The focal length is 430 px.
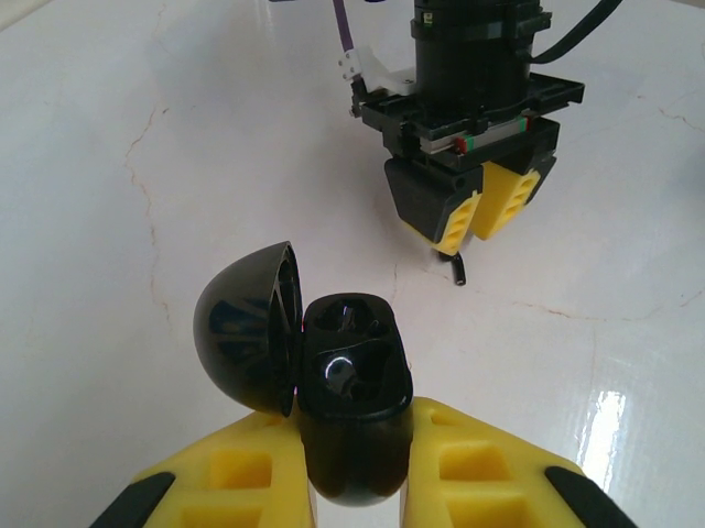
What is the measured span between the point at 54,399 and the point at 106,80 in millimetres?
298

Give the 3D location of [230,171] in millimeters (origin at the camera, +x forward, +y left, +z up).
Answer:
(345, 98, 74)

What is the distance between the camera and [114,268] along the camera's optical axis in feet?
0.983

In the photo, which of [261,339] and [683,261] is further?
[683,261]

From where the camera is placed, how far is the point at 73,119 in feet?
1.232

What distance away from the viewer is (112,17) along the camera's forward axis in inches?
17.87

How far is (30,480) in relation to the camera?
233 millimetres

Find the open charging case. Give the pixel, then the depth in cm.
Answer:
(349, 369), 8.5 cm

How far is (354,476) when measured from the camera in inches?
2.90

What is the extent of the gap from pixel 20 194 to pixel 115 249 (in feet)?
0.334

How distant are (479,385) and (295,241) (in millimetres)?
156

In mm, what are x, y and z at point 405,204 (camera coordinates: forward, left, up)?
(256, -31, 35)

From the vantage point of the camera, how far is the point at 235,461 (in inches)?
2.78

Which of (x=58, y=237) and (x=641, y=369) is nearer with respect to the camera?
(x=641, y=369)

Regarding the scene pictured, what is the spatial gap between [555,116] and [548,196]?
9.5 centimetres

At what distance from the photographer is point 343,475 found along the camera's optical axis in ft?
0.242

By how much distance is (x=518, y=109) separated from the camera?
0.213m

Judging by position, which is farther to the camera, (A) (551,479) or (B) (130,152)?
(B) (130,152)
